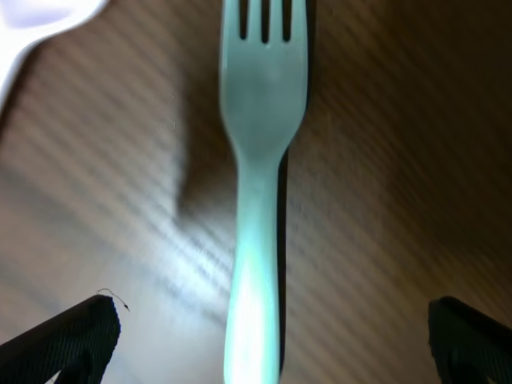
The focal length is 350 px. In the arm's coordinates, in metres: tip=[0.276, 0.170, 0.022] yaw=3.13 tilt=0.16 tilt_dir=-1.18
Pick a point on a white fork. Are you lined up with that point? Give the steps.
White fork: pixel (263, 160)
Going straight down, the gripper lands at: (268, 270)
Gap right in the image ≈ -0.001 m
Gap up in the image ≈ 0.038 m
Image right, in the arm's axes = (cos(yaw), sin(yaw)) = (cos(3.13), sin(3.13)) = (-1.000, 0.012)
Image up, in the arm's axes = (-sin(yaw), cos(yaw)) = (-0.012, -1.000)
Move = gap right × image right + gap up × image up = -0.001 × (-1.000, 0.012) + 0.038 × (-0.012, -1.000) = (0.001, -0.038) m
Goal = tip + move = (0.276, 0.170) + (0.001, -0.038) = (0.277, 0.132) m
Length of the move = √(0.001² + (-0.038)²) = 0.038 m
Lined up (within 0.02 m)? 0.038 ≥ 0.02, so no
